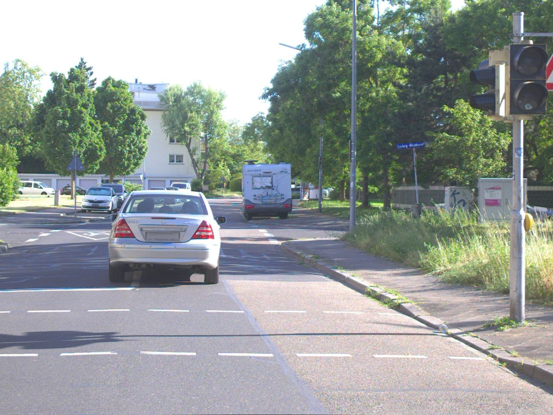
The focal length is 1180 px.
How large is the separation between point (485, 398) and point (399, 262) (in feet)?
47.7

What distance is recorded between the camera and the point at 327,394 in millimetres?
8932

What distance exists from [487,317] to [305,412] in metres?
6.30

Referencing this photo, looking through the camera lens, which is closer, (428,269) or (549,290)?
(549,290)

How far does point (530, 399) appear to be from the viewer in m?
9.00

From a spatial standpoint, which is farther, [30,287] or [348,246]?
[348,246]

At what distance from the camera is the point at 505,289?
16.2 meters

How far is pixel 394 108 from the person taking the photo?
50832mm

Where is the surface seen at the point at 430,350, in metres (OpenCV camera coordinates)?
(1.47, 1.37, 11.39)

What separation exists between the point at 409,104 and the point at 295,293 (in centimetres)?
3721

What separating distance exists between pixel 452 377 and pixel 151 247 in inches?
300

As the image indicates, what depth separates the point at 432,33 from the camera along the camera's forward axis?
55259 millimetres

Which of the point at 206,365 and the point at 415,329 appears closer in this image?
the point at 206,365

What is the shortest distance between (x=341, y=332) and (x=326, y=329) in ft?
1.02

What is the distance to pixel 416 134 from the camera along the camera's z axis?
48.9 metres

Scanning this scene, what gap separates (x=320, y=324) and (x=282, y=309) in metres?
1.56

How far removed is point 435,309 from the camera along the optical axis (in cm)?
1500

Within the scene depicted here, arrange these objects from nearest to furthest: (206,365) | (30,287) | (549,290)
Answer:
(206,365) → (549,290) → (30,287)

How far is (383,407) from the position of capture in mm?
8445

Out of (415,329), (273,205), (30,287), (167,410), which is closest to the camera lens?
(167,410)

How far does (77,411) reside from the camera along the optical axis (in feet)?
26.4

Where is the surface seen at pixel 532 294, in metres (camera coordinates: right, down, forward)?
(3.38, 1.14, 15.70)

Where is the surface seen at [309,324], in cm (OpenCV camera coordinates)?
(37, 131, 1328)
